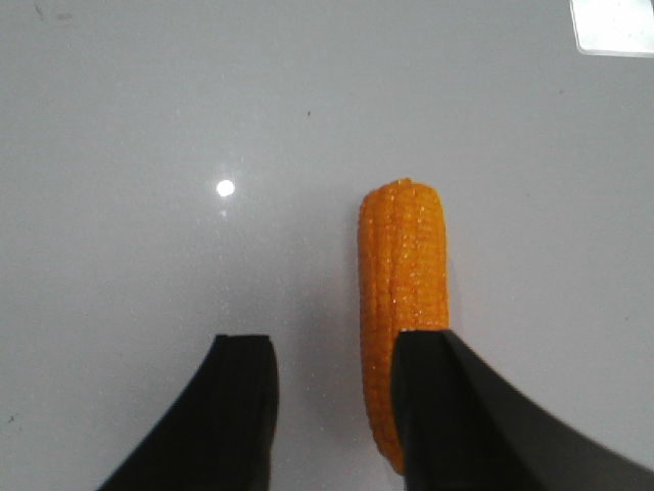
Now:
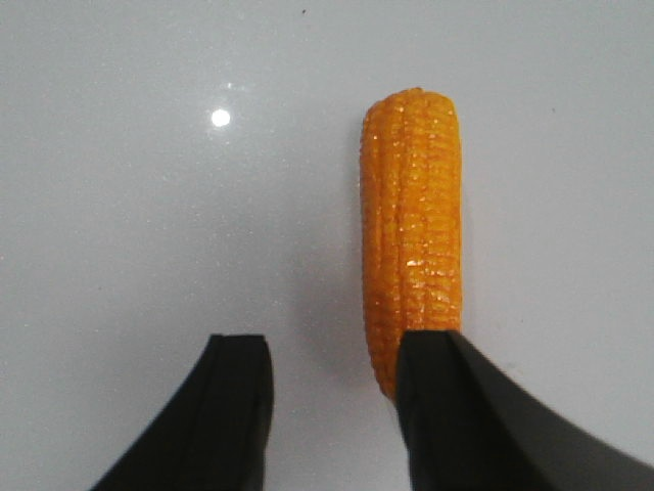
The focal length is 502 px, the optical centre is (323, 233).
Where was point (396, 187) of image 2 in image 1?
[389, 264]
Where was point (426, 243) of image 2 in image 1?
[417, 313]
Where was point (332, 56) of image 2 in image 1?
[332, 149]
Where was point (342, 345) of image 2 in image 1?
[342, 407]
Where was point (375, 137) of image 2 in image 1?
[371, 221]
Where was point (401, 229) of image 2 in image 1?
[394, 301]
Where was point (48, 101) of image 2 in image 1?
[82, 185]
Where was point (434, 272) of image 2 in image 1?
hidden
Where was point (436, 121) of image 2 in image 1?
[423, 208]
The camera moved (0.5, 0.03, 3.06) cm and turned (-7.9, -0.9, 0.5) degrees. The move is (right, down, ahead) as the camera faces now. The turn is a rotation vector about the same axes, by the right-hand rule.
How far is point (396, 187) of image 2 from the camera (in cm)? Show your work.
Match in image 1: (389, 264)
Lens distortion: small
With the camera's turn undone = (389, 264) rotated by (7.9, 0.9, -0.5) degrees = (397, 194)
Parallax in y = 194 - 187 = 7 px, too small to triangulate
Depth ~ 20.2 cm
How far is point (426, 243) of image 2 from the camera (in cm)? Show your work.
Match in image 1: (417, 313)
Lens distortion: small
With the camera's turn undone = (417, 313) rotated by (7.9, 0.9, -0.5) degrees = (424, 242)
Parallax in x = 424 - 426 = -2 px, too small to triangulate
Depth ~ 19.5 cm
